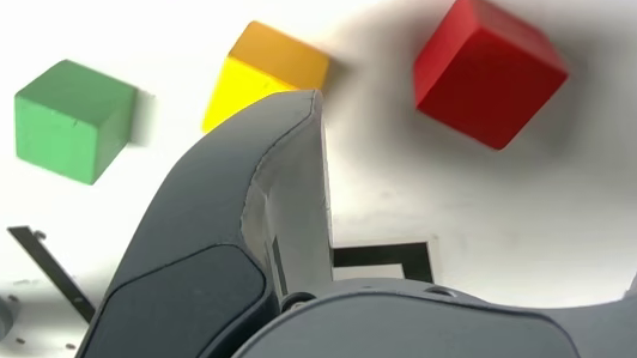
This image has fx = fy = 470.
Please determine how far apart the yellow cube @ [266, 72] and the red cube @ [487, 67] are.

83 mm

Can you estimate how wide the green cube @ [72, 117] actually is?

60 mm

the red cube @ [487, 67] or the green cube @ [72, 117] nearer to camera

the red cube

